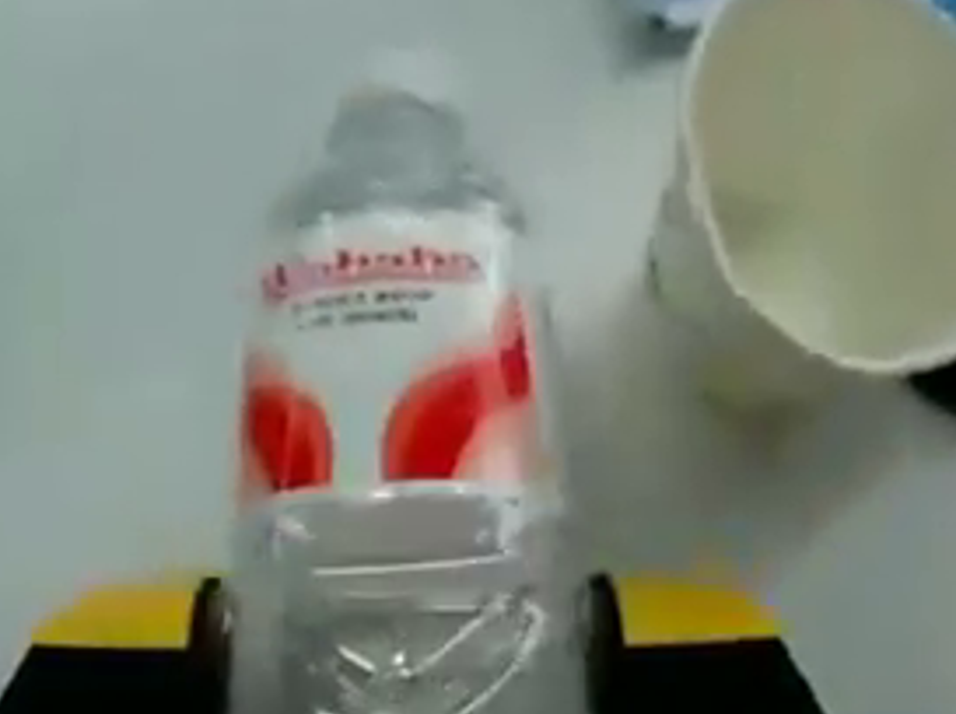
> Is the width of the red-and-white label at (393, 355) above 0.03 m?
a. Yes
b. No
a
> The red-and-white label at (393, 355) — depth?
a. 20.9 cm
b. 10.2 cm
b
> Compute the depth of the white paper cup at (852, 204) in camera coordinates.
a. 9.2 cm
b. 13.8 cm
b
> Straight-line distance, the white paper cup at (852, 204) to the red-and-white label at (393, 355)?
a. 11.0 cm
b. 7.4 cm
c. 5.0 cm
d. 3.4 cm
a
